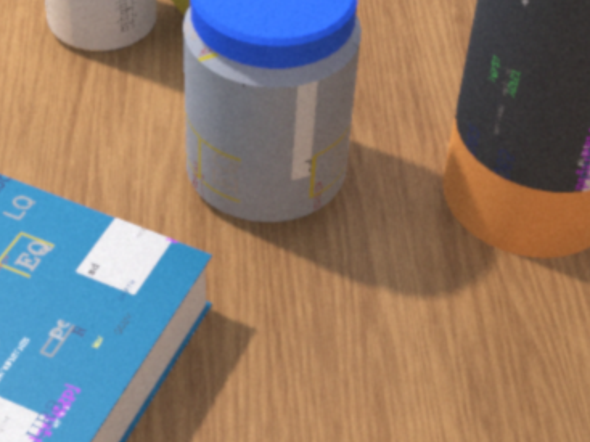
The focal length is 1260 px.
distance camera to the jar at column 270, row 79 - 18.4 inches
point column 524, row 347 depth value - 19.5 inches
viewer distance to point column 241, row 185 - 20.0 inches
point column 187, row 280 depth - 18.5 inches
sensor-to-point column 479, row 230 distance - 20.8 inches
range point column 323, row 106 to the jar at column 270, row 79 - 1.1 inches
